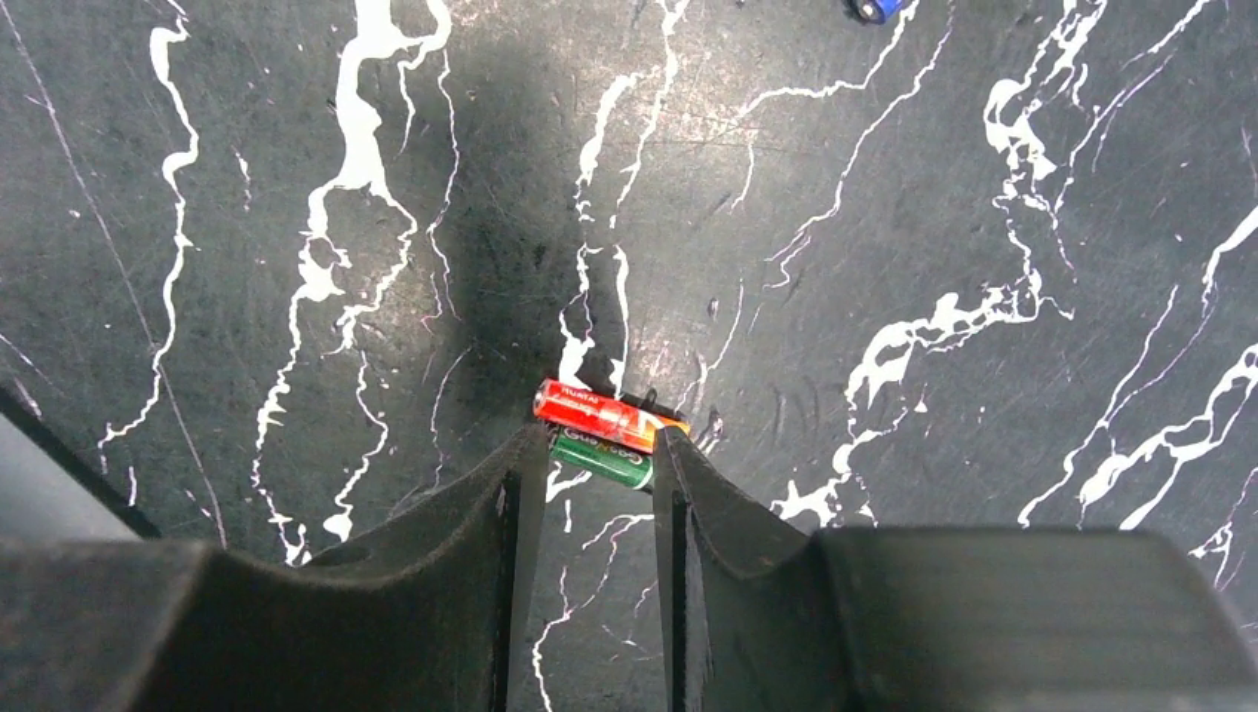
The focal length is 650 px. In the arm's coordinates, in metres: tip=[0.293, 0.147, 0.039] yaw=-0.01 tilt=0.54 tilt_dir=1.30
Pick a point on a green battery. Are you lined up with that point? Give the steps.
Green battery: pixel (579, 448)
Spot straight below the gripper: (587, 404)
Gap right in the image ≈ -0.002 m
Gap up in the image ≈ -0.013 m
Image right, in the arm's axes = (cos(yaw), sin(yaw)) = (cos(-0.01), sin(-0.01)) = (1.000, -0.010)
Image up, in the arm's axes = (-sin(yaw), cos(yaw)) = (0.010, 1.000)
Move = gap right × image right + gap up × image up = -0.002 × (1.000, -0.010) + (-0.013) × (0.010, 1.000) = (-0.002, -0.013) m
Goal = tip + move = (0.293, 0.147) + (-0.002, -0.013) = (0.291, 0.134) m
Distance to move = √((-0.002)² + (-0.013)²) = 0.013 m
Lined up (within 0.02 m)? 0.013 < 0.02, so yes
